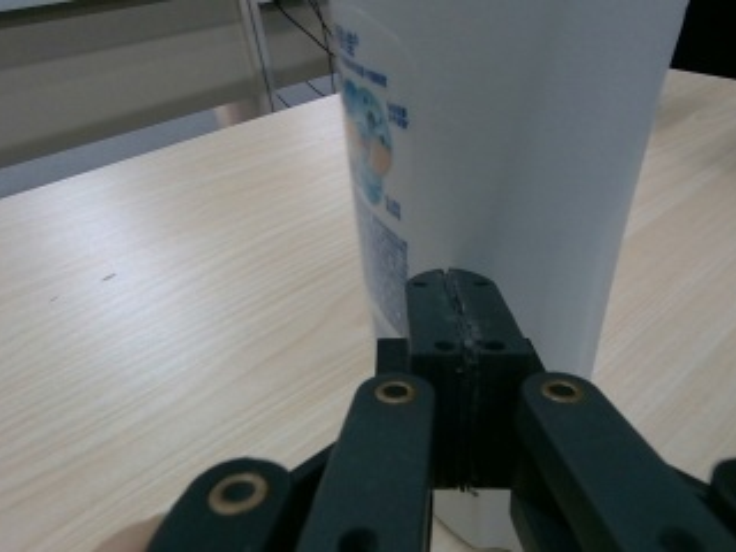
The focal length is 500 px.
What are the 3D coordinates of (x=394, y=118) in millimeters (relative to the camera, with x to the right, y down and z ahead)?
(7, -40, 127)

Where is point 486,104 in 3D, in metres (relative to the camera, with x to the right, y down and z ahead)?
(0.027, -0.039, 0.111)

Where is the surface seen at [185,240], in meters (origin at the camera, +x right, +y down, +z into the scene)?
(-0.125, -0.025, 0.353)

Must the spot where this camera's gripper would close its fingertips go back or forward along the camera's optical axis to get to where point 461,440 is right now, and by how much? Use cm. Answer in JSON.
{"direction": "back", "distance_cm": 2.9}

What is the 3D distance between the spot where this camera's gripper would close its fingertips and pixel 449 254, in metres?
0.017

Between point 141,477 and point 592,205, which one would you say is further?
point 141,477

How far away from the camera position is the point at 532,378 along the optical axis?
0.245 ft

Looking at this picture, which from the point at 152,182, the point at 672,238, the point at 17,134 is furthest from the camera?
the point at 17,134

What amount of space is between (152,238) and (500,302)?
0.320m

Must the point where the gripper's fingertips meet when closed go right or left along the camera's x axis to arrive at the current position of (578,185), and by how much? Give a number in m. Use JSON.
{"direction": "right", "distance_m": 0.033}

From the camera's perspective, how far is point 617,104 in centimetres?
11.0

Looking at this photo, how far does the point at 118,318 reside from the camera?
0.290 meters

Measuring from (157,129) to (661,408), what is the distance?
1512 mm

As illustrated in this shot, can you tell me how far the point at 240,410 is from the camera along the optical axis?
0.228 metres

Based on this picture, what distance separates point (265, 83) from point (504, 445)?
1700mm

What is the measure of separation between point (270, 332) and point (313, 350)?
0.030 m

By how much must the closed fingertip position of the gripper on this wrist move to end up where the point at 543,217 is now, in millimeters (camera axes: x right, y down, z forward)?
(25, -21, 11)

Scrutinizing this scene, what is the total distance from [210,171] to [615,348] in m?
0.356

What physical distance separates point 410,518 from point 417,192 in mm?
80

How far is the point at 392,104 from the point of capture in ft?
0.413

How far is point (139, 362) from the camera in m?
0.260

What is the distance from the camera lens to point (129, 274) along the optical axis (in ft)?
1.066

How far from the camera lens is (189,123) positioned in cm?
152.3

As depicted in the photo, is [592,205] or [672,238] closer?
[592,205]

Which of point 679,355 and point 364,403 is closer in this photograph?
point 364,403

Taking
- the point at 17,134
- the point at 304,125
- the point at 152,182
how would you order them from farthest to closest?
the point at 17,134 > the point at 304,125 > the point at 152,182

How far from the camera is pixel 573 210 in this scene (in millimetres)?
122
